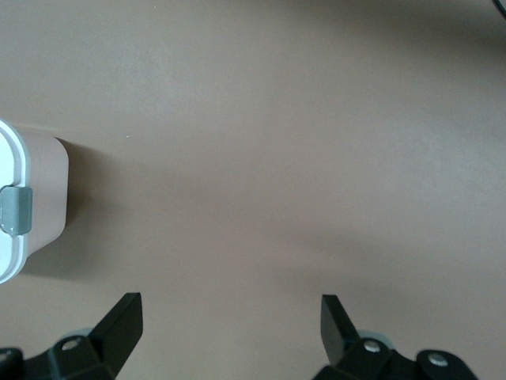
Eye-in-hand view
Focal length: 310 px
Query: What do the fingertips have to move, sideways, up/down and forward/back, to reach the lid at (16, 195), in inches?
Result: 11.6 inches to the left, then 1.1 inches up, then 9.3 inches forward.
